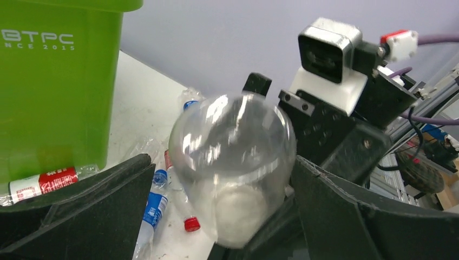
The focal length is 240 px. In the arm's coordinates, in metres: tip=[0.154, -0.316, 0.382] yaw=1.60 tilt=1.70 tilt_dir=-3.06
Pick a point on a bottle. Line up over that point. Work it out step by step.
Bottle: pixel (157, 202)
Spot straight below the gripper: (220, 159)
Gap right in the picture ≈ -0.020 m
Gap up in the picture ≈ 0.123 m (measured in the arm's xy plane; from this camera angle, the point appears below the landing spot)
Picture right, in the arm's axes = (cos(yaw), sin(yaw)) = (cos(1.60), sin(1.60)) = (-0.029, 1.000)
Picture up, in the arm's axes = (-sin(yaw), cos(yaw)) = (-1.000, -0.029)
Move = gap right × picture right + gap up × picture up = -0.020 × (-0.029, 1.000) + 0.123 × (-1.000, -0.029) = (-0.122, -0.024) m
Goal = tip + move = (0.154, -0.316) + (-0.122, -0.024) = (0.032, -0.340) m
Length of the move = √((-0.122)² + (-0.024)²) = 0.124 m
Already lined up (within 0.02 m)? 0.124 ≥ 0.02, so no
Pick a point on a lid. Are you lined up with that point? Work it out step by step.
Lid: pixel (190, 228)
Spot straight below the gripper: (220, 159)
Gap right in the picture ≈ 0.055 m (measured in the arm's xy plane; from this camera angle, the point appears left of the landing spot)
Gap up in the picture ≈ 0.108 m (measured in the arm's xy plane; from this camera angle, the point appears below the landing spot)
Picture right, in the arm's axes = (cos(yaw), sin(yaw)) = (cos(1.60), sin(1.60)) = (-0.029, 1.000)
Picture up, in the arm's axes = (-sin(yaw), cos(yaw)) = (-1.000, -0.029)
Move = gap right × picture right + gap up × picture up = 0.055 × (-0.029, 1.000) + 0.108 × (-1.000, -0.029) = (-0.110, 0.052) m
Goal = tip + move = (0.154, -0.316) + (-0.110, 0.052) = (0.044, -0.264) m
Length of the move = √((-0.110)² + 0.052²) = 0.122 m
Lined up (within 0.02 m)? 0.122 ≥ 0.02, so no
